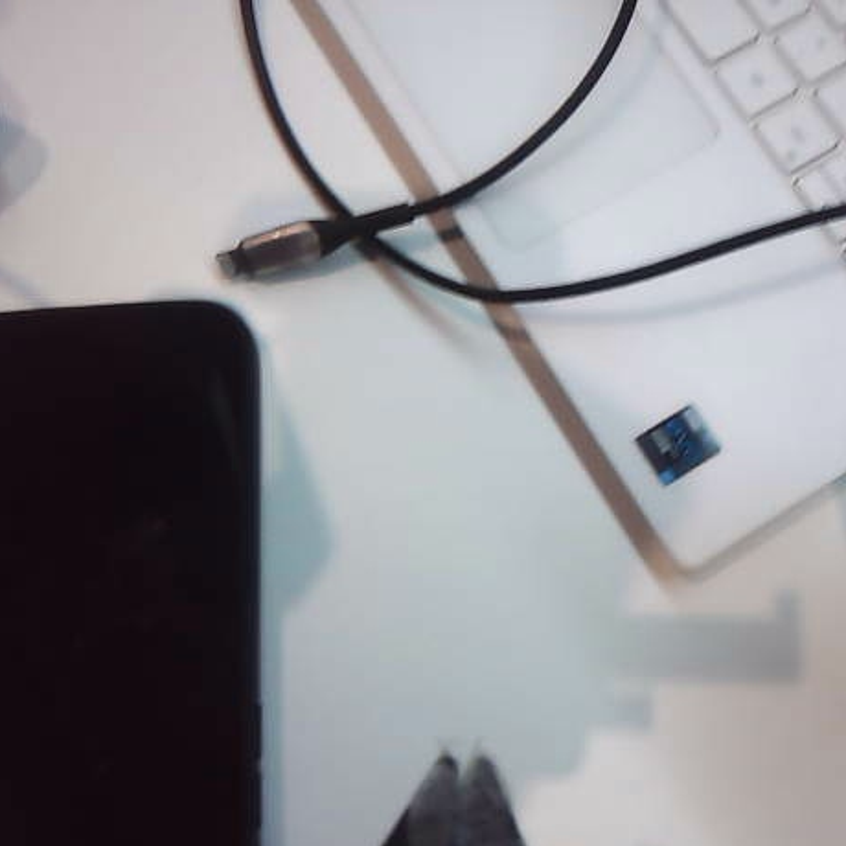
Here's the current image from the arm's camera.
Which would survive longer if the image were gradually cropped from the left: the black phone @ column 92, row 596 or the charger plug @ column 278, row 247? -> the charger plug
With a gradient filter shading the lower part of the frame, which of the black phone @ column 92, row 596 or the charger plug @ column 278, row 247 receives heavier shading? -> the black phone
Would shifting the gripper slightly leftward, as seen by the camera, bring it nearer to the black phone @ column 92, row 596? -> yes
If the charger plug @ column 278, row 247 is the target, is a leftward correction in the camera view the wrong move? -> no
